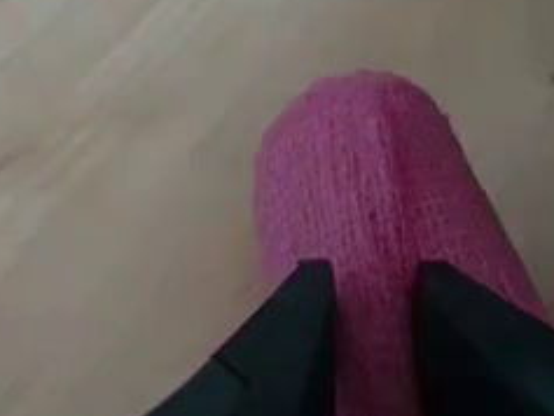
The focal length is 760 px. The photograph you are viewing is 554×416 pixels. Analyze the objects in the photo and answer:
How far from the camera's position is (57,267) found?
0.516 ft

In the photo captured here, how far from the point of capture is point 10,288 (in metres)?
0.154

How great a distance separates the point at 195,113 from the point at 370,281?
0.086m

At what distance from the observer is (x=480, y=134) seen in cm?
17.8

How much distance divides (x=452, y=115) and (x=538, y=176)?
0.026 metres

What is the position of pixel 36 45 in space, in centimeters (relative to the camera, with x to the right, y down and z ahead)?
(-6.4, -4.4, 20.3)

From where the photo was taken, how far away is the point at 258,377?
0.233 ft

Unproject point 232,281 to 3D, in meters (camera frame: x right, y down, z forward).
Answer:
(-0.009, 0.015, 0.154)

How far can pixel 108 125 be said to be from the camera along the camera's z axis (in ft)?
0.599

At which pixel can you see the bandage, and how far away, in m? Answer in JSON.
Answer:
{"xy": [375, 185], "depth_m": 0.126}

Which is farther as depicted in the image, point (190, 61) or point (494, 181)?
point (190, 61)

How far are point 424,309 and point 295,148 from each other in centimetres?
5.3

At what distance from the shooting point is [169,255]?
0.158 m

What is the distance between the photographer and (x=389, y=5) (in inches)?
8.28

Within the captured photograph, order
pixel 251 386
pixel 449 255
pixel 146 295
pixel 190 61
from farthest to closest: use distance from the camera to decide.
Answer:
pixel 190 61 > pixel 146 295 > pixel 449 255 > pixel 251 386

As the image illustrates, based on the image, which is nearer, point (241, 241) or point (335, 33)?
point (241, 241)

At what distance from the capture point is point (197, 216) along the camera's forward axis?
0.541 ft

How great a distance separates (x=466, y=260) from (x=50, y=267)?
0.086 metres
